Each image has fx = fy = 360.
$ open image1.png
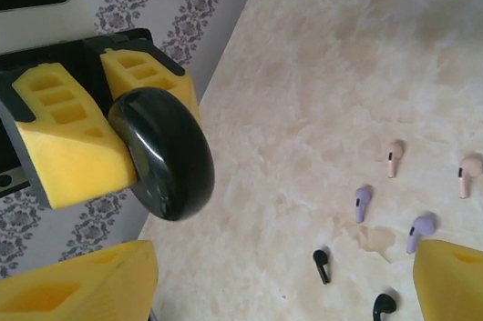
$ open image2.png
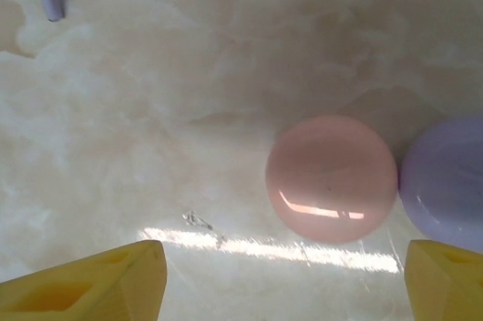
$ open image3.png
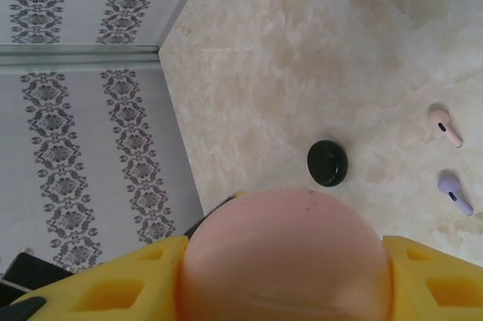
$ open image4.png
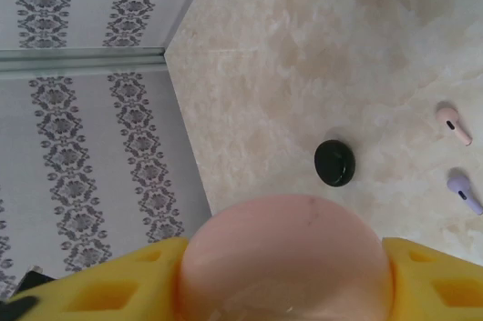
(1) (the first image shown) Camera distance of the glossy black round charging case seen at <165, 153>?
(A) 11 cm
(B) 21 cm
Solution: A
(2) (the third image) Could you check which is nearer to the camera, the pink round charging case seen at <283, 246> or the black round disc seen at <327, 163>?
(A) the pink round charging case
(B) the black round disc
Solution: A
